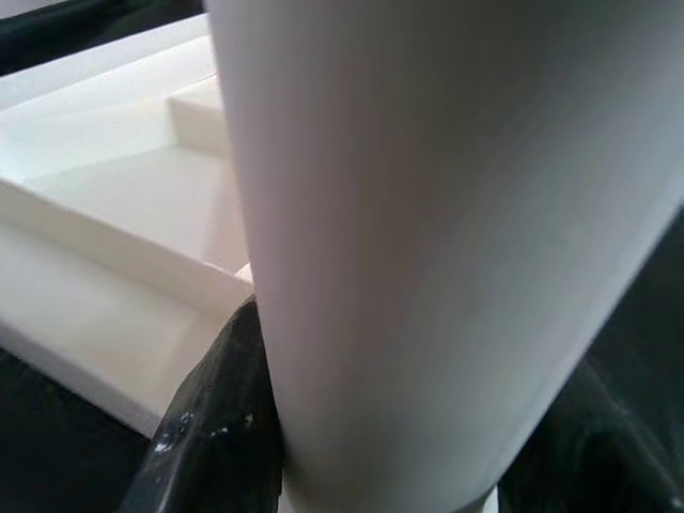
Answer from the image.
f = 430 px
Pixel [553, 100] is at a depth of 4.2 centimeters.
Pixel [265, 381] is at a depth of 6.2 centimeters.
The segment joining pixel [338, 483] and pixel [268, 327] has a length of 2.5 centimeters.
Pixel [338, 483] sits 6.2 centimeters from the camera.
Seen from the camera, pixel [440, 121] lies at a depth of 4.3 centimeters.
In the real scene, pixel [364, 107] and pixel [268, 410] are separated by 4.3 centimeters, point to point.
